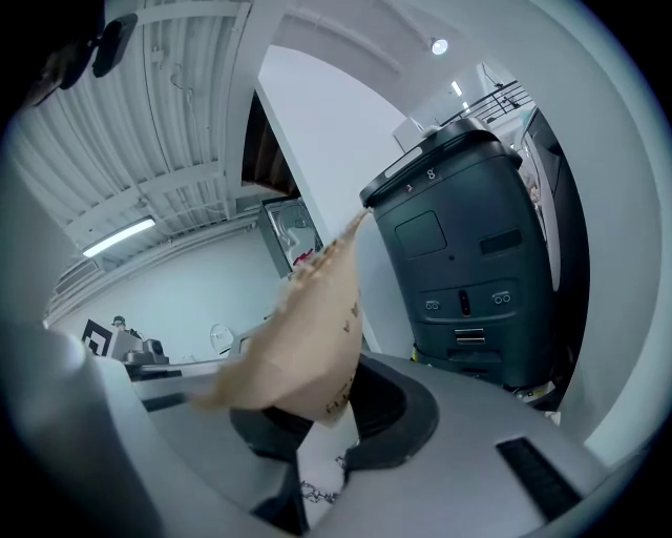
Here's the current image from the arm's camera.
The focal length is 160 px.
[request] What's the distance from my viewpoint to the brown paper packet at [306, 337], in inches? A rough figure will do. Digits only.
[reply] 2
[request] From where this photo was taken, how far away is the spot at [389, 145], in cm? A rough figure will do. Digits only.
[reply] 127
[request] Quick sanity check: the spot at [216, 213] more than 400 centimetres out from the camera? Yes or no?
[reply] No
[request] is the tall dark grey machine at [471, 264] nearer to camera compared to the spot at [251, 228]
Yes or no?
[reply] Yes
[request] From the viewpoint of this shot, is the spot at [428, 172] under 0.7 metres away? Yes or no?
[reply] Yes
